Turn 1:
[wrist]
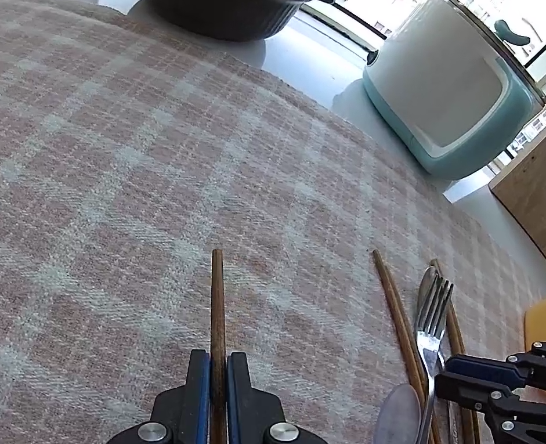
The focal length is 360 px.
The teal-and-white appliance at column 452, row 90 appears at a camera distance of 11.0 inches.
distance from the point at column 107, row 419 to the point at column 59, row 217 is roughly 3.5 inches
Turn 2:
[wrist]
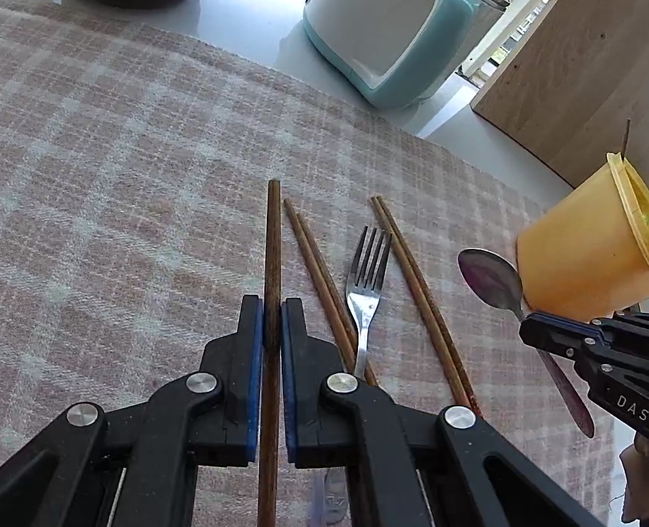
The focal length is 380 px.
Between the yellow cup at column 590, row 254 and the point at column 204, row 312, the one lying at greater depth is the yellow cup at column 590, row 254.
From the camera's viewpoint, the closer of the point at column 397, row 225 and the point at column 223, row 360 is the point at column 223, row 360.
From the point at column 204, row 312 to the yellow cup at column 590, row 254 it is 11.7 inches.
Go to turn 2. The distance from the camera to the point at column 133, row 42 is 8.8 inches.
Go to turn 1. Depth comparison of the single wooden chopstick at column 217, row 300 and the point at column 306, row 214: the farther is the point at column 306, row 214.
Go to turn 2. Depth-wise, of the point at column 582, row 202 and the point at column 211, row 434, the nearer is the point at column 211, row 434.
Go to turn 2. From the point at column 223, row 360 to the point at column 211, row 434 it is 0.9 inches.
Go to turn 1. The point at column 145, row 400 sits 4.7 inches from the camera.
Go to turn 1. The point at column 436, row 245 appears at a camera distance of 10.9 inches.
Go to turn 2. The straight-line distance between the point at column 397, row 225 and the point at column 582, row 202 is 7.0 inches.
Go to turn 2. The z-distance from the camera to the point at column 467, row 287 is 11.6 inches.
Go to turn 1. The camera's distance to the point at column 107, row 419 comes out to 4.2 inches.
